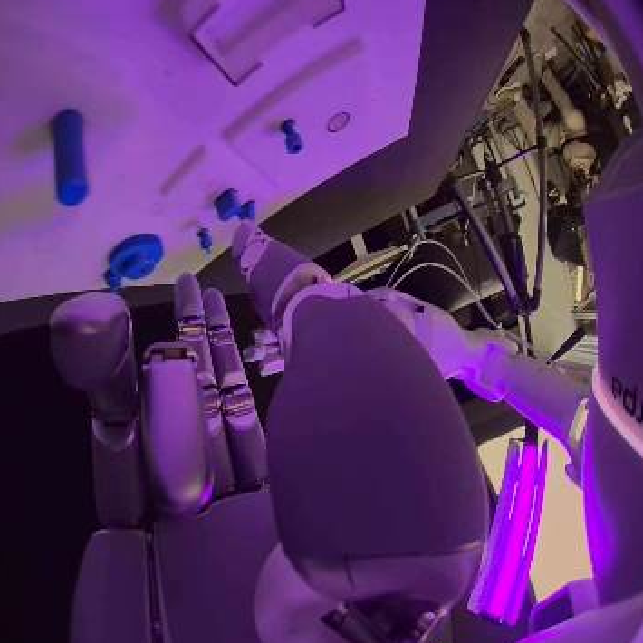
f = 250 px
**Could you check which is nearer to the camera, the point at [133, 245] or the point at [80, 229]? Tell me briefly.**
The point at [80, 229] is closer.

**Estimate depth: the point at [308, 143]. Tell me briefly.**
The depth is 213 millimetres.

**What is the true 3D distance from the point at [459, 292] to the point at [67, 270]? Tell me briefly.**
Around 1663 millimetres.

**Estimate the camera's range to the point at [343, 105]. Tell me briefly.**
183 millimetres, roughly.

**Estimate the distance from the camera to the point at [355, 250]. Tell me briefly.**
Approximately 1571 millimetres.

